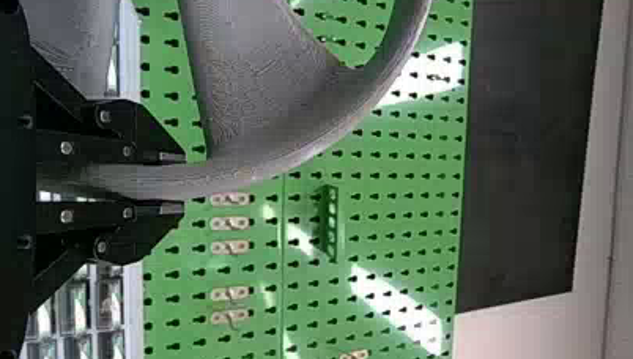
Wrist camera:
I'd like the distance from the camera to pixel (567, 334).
120.4 centimeters
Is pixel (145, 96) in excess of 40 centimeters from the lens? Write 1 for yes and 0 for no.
1
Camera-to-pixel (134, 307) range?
56.0 centimeters
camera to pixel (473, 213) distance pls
100.4 centimeters
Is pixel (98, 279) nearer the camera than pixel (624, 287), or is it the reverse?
pixel (98, 279)
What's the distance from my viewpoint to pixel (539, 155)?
109.0 centimeters
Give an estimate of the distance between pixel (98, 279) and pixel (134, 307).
10.3 centimeters
